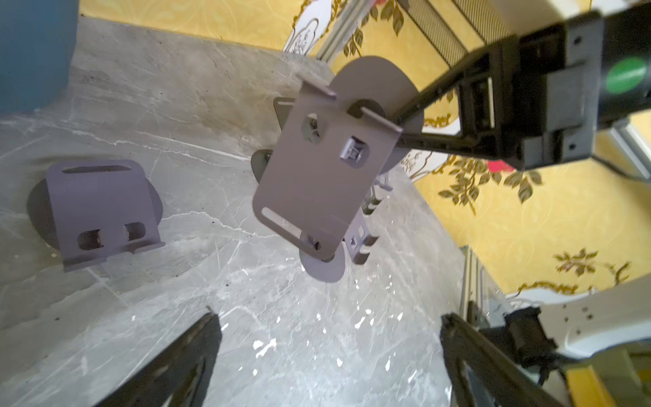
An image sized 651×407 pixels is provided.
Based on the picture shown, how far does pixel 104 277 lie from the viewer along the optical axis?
7.20 inches

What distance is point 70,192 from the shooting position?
0.570 ft

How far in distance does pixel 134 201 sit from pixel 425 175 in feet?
2.342

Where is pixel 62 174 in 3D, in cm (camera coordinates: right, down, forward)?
(-20.2, -1.6, 17.4)

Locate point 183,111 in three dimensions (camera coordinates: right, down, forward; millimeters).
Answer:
(-191, -107, 303)

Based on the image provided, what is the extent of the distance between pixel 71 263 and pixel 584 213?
0.917 m

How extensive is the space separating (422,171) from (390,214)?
285mm

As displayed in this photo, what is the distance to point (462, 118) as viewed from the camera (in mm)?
138

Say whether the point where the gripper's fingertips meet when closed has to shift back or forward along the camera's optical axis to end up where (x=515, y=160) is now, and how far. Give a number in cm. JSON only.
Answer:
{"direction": "forward", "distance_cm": 2.8}

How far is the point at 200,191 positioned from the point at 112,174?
80 mm

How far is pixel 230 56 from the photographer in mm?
426

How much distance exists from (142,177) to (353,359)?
0.300 meters

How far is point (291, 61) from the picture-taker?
22.61 inches

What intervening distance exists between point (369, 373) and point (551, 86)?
1.059 feet

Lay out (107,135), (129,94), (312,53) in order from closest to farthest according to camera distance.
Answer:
(107,135) < (129,94) < (312,53)

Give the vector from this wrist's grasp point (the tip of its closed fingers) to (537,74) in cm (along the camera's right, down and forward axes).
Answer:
(9.8, -10.4, 1.1)

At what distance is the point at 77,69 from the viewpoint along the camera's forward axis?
0.804ft

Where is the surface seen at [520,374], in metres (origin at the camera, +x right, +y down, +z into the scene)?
(0.053, 0.045, 0.062)

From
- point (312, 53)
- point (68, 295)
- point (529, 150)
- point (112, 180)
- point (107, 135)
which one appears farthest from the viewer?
point (312, 53)

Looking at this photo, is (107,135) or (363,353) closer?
(107,135)

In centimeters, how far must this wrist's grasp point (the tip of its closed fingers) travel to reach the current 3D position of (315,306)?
20.9

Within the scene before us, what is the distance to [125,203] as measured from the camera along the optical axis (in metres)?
0.195

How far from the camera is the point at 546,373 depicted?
1.182 feet

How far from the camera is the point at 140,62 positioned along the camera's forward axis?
29.7 cm

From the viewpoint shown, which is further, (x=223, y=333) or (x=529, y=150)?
(x=223, y=333)

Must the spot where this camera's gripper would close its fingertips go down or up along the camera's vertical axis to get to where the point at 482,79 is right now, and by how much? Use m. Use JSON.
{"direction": "up", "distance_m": 0.113}
